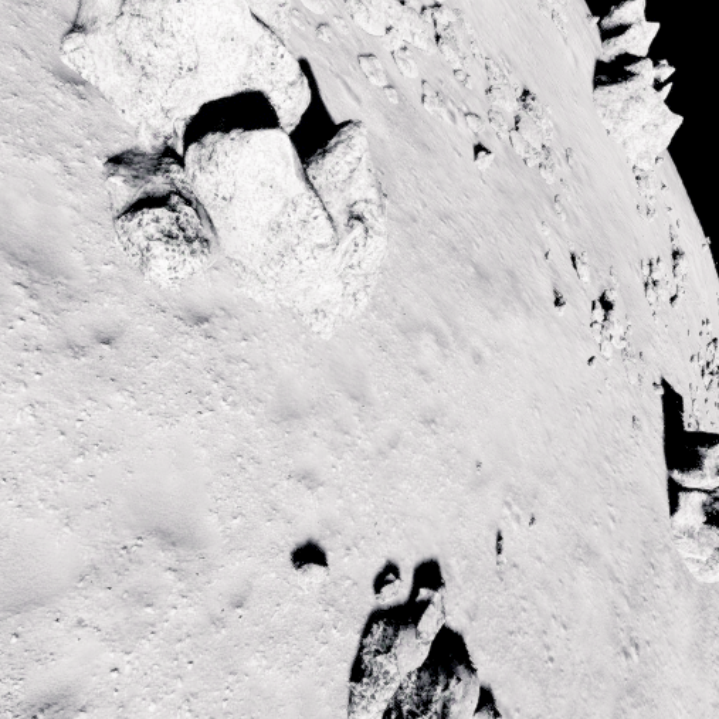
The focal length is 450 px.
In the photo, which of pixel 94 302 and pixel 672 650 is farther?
pixel 672 650

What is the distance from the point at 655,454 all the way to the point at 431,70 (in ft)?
61.9

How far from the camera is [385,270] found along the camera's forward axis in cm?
1081

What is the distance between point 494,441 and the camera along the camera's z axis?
40.2 ft

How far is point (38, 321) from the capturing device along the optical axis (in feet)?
18.4

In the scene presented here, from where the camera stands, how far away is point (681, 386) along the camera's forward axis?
27.3m

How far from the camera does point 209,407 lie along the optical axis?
6.91 meters

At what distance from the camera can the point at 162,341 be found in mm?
6642

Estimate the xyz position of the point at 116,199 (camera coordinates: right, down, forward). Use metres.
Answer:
(-3.62, -2.39, 6.56)

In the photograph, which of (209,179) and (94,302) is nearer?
(94,302)

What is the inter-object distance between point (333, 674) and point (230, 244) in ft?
23.6

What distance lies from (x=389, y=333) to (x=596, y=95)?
24.2 metres

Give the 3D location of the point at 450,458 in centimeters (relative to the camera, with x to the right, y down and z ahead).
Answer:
(211, 233, 1083)

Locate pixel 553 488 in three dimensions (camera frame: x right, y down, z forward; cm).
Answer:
(577, 385, 1389)

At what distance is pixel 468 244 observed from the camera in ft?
45.2

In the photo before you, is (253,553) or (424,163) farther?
(424,163)

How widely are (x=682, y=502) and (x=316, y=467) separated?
2029 centimetres

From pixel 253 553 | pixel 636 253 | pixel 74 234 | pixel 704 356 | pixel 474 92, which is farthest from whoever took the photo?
pixel 704 356

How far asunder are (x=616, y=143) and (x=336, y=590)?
29.2m

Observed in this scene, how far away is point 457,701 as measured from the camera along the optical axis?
844cm

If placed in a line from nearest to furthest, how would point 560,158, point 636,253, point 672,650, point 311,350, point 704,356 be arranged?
point 311,350, point 672,650, point 560,158, point 636,253, point 704,356

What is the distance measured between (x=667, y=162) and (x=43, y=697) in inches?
1750

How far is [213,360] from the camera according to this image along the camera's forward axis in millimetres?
7142
